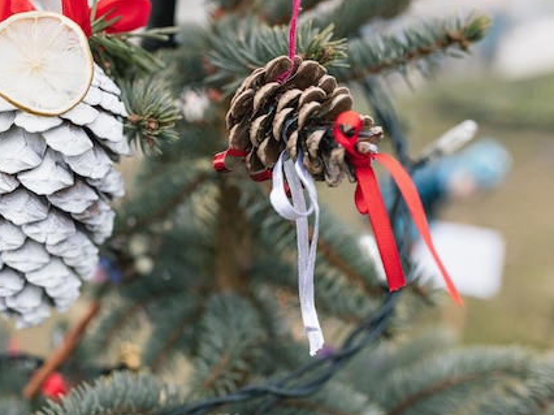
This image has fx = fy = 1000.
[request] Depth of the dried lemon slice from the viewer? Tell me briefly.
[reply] Roughly 42 cm from the viewpoint.
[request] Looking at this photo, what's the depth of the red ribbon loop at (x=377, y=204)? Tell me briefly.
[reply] Close to 39 cm.
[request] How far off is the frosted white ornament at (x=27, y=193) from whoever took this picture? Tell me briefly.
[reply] It's 45 cm away.
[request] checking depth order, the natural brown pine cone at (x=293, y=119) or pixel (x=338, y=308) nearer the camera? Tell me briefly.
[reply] Going with the natural brown pine cone at (x=293, y=119).
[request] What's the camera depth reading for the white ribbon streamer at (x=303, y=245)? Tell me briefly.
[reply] It's about 41 cm away.
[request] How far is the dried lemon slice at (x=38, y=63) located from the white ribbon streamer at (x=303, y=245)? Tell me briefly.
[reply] The distance is about 13 cm.
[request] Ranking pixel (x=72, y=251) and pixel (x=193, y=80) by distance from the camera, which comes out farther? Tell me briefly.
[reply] That's pixel (x=193, y=80).
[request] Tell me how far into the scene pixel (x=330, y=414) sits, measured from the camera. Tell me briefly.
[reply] About 55 cm from the camera.
